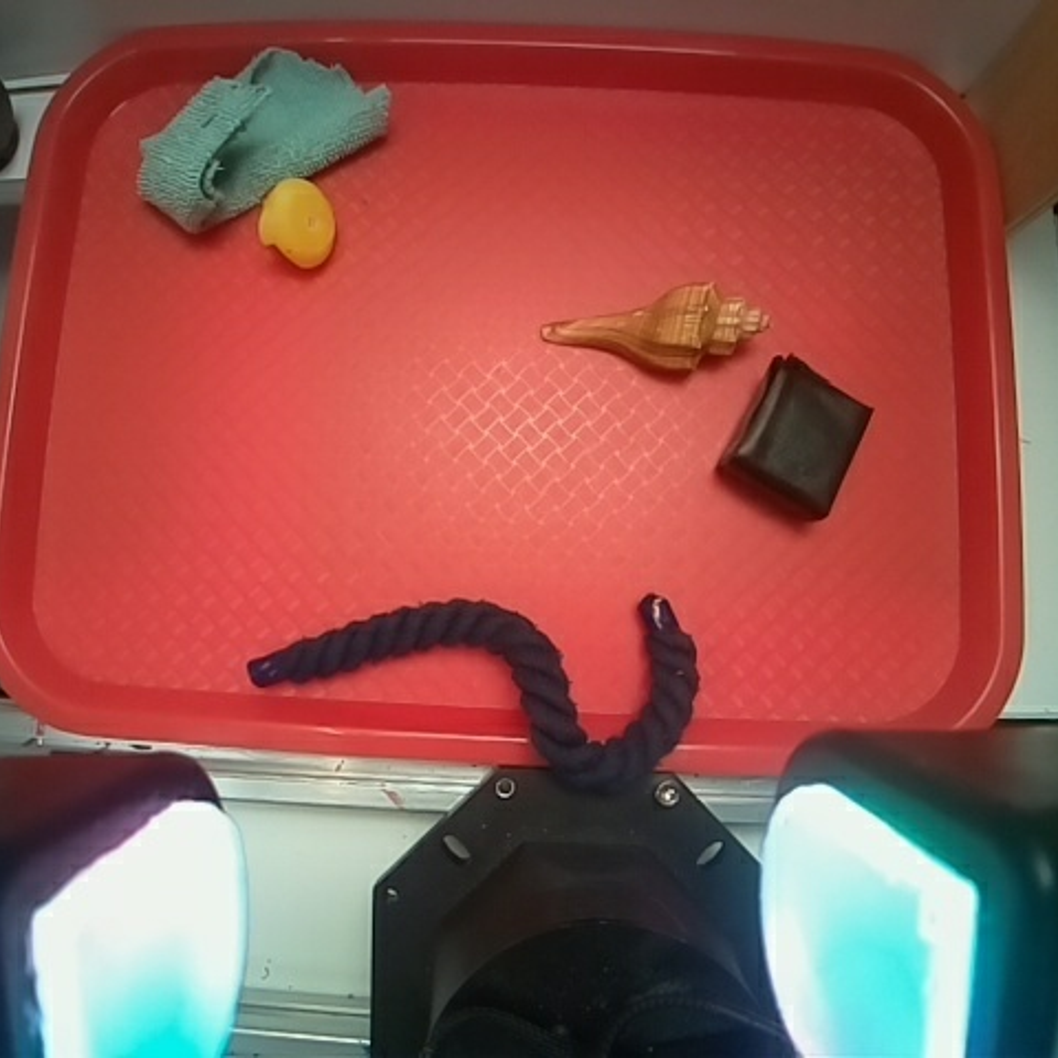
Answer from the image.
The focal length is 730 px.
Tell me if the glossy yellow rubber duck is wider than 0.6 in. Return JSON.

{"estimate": true}

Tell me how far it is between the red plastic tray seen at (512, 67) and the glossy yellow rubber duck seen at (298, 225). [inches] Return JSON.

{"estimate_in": 4.7}

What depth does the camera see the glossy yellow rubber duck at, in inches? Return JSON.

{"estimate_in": 11.2}

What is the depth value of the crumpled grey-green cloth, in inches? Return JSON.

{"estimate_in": 11.8}

